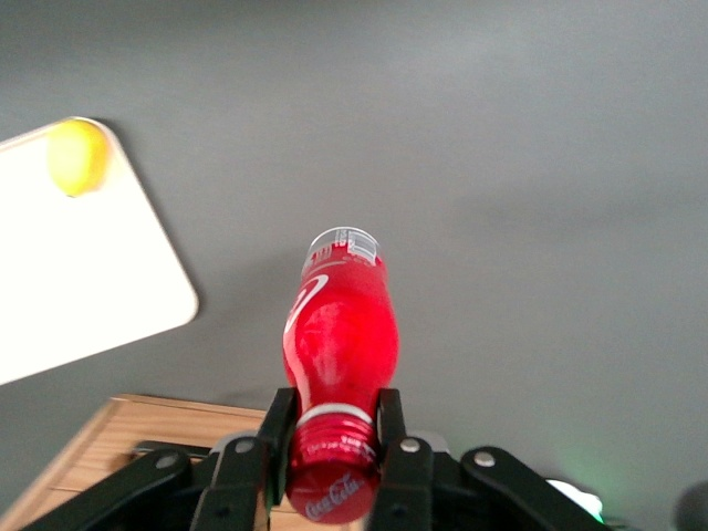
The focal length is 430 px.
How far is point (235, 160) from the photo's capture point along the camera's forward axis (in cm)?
49.0

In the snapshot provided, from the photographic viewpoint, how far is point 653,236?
21.49 inches

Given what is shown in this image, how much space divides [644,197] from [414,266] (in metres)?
0.30

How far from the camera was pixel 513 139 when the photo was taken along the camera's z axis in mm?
499

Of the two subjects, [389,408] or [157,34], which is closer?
[389,408]

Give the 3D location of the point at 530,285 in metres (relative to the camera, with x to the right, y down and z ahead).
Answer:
(0.225, 0.026, 0.558)

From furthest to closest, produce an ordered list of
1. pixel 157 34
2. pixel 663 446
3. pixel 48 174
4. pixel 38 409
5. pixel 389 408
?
pixel 663 446 > pixel 38 409 > pixel 48 174 > pixel 157 34 > pixel 389 408

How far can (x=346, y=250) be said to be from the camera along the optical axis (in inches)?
9.27

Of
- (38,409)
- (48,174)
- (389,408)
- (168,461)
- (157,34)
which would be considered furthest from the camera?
(38,409)

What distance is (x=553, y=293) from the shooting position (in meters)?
0.56

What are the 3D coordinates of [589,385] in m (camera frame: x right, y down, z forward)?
(0.334, 0.173, 0.614)

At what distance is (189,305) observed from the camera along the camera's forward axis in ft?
1.77

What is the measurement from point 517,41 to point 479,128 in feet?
0.33

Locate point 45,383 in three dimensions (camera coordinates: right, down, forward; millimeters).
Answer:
(-419, 157, 565)

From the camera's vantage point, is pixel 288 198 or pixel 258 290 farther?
pixel 258 290

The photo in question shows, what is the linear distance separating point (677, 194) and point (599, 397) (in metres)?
0.30

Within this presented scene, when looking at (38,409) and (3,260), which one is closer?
(3,260)

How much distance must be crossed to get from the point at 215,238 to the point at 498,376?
425mm

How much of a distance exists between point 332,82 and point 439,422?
479mm

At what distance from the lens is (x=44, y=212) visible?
1.628 ft

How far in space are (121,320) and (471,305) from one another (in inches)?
17.87

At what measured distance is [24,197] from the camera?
49.0cm

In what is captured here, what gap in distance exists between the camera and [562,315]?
57.5 centimetres
